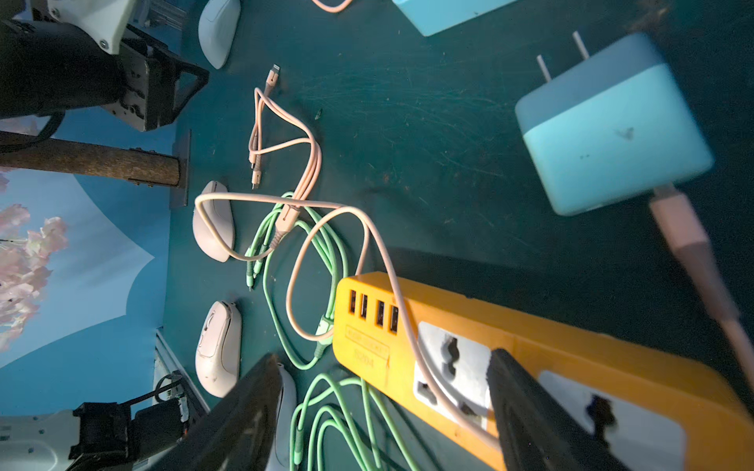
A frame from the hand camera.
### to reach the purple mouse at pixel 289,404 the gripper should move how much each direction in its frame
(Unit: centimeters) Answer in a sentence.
You'd move 8.0 cm left, 15.4 cm down and 7.9 cm forward.

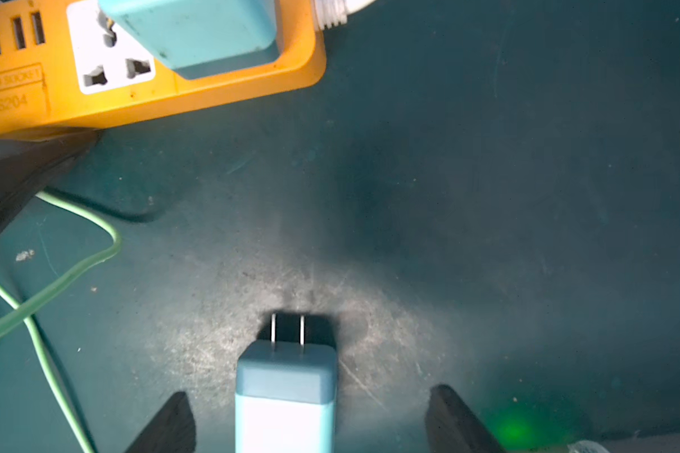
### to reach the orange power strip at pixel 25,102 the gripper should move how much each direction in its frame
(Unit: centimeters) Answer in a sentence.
You'd move 11.7 cm left, 5.2 cm up and 9.5 cm forward.

